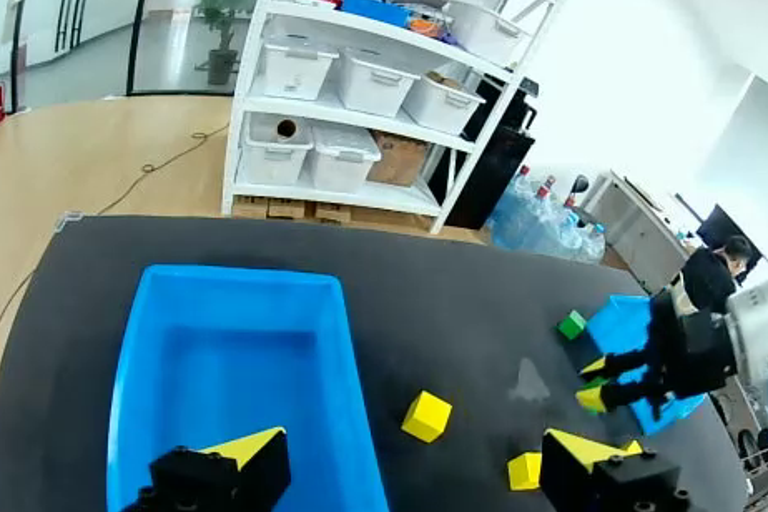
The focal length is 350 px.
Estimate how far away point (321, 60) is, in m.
1.05
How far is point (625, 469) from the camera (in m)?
0.07
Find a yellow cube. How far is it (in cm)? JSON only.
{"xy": [428, 414], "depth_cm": 29.0}
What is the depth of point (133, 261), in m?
0.28
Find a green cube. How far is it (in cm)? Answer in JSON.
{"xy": [572, 324], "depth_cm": 48.9}
